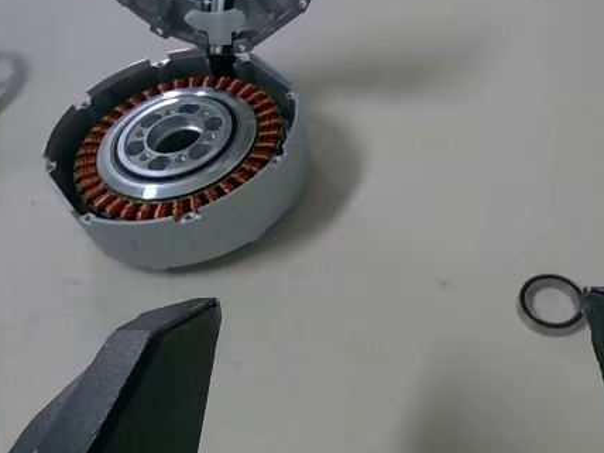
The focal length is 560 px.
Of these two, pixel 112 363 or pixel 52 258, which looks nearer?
pixel 112 363

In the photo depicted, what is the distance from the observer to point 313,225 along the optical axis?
20.4cm

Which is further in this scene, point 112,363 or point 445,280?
point 445,280

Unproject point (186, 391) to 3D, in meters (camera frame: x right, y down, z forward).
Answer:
(-0.018, 0.025, 0.086)

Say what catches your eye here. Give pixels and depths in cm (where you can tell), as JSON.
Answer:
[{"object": "motor housing", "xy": [184, 168], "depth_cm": 20.1}, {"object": "tiny black o-ring", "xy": [548, 305]}]

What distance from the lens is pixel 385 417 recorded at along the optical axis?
152 mm

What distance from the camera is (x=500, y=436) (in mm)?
141

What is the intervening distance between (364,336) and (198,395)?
85mm

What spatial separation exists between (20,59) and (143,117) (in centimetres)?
12.6

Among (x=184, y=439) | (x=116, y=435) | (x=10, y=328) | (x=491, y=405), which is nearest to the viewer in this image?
(x=116, y=435)

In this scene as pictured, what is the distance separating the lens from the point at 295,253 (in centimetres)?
19.7

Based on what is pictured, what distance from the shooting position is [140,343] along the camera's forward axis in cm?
7.6

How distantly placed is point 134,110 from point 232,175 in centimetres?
5.9

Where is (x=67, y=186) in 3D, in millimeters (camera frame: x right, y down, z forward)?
(-87, -15, 213)

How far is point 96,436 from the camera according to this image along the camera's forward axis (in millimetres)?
62

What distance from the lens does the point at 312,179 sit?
0.720ft

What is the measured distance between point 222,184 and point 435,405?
10.2 cm

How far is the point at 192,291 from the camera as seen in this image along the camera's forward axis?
19.5cm
